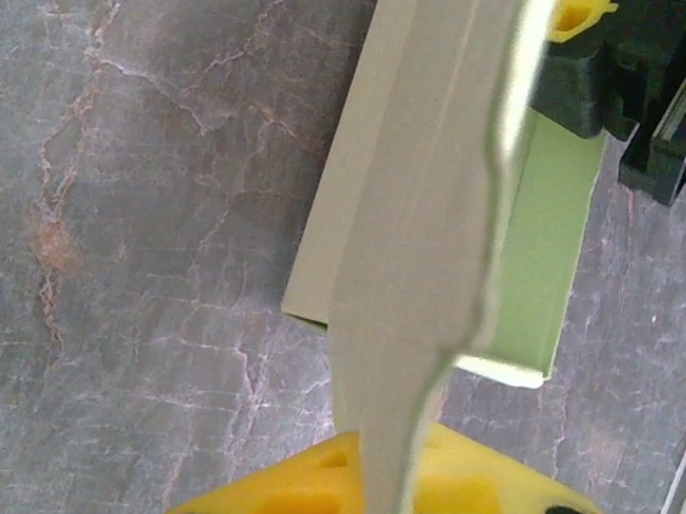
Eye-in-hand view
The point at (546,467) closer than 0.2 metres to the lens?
no
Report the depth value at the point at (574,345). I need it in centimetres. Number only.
29.2
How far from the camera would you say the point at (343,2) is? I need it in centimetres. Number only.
22.0
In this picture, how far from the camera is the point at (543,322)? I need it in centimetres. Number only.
22.4
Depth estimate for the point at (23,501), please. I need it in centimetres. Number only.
18.5
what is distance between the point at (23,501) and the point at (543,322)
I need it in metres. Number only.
0.193
